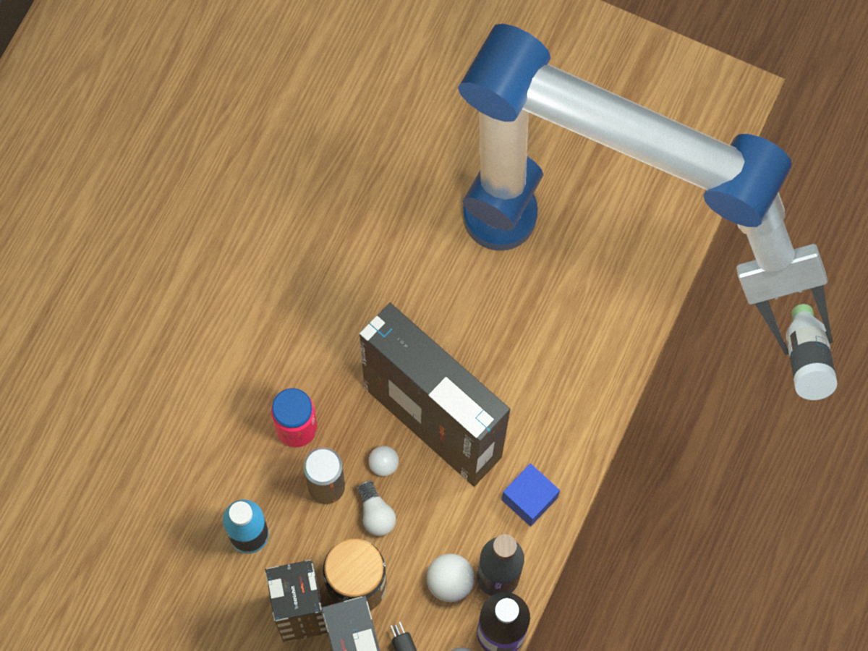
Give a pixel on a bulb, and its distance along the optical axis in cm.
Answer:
(375, 511), 289.0 cm

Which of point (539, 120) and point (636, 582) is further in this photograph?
point (636, 582)

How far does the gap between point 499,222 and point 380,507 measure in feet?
1.439

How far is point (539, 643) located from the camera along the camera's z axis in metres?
3.591

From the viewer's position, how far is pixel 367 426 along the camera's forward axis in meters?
2.971

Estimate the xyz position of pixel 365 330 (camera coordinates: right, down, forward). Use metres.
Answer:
(-0.090, 0.007, 2.720)

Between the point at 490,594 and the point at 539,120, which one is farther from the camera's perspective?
the point at 539,120

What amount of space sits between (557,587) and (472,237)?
83.9 cm

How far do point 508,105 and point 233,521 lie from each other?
0.683 metres

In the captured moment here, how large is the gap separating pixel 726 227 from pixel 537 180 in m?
0.958

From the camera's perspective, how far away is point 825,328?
2874 millimetres

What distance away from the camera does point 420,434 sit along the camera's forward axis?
2.937 metres

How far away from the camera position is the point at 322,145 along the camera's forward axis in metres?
3.096

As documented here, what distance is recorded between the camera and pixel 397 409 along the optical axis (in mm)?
2925

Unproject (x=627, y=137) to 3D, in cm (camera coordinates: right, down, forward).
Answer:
(24.4, -23.8, 260.9)

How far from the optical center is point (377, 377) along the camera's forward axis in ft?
9.363

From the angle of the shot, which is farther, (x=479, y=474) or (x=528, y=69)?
(x=479, y=474)

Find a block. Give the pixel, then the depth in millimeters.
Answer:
(530,495), 2886 millimeters

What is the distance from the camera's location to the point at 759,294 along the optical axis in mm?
2815
